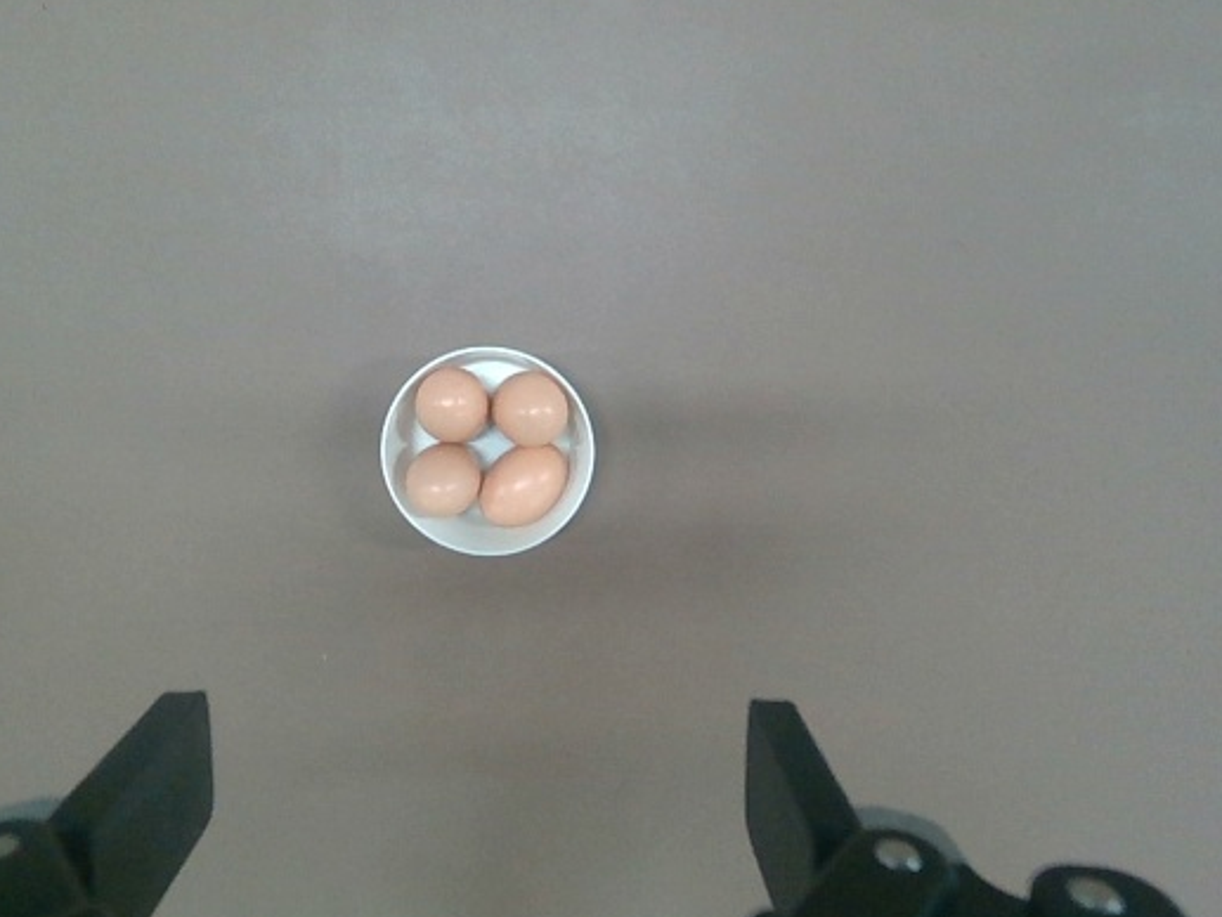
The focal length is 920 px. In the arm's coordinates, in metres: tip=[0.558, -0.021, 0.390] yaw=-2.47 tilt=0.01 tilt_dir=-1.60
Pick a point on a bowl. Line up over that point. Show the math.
Bowl: at (485, 450)
Spot straight below the gripper: (519, 428)
Gap right in the image ≈ -0.021 m
Gap up in the image ≈ -0.018 m
Image right, in the arm's axes = (cos(yaw), sin(yaw)) = (cos(-2.47), sin(-2.47)) = (-0.783, -0.622)
Image up, in the arm's axes = (-sin(yaw), cos(yaw)) = (0.622, -0.783)
Move = gap right * image right + gap up * image up = -0.021 * (-0.783, -0.622) + (-0.018) * (0.622, -0.783) = (0.005, 0.027) m
Target = tip + move = (0.558, -0.021) + (0.005, 0.027) = (0.563, 0.006) m
Length of the move = sqrt(0.005^2 + 0.027^2) = 0.027 m
Lined up before moving (within 0.02 m)? 0.027 >= 0.02, so no
